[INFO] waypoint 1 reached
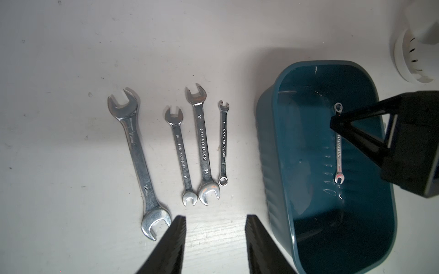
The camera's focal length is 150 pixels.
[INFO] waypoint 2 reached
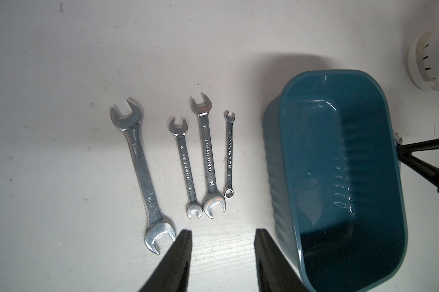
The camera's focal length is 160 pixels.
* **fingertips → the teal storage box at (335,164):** 246 millimetres
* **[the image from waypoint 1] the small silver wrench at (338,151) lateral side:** Right
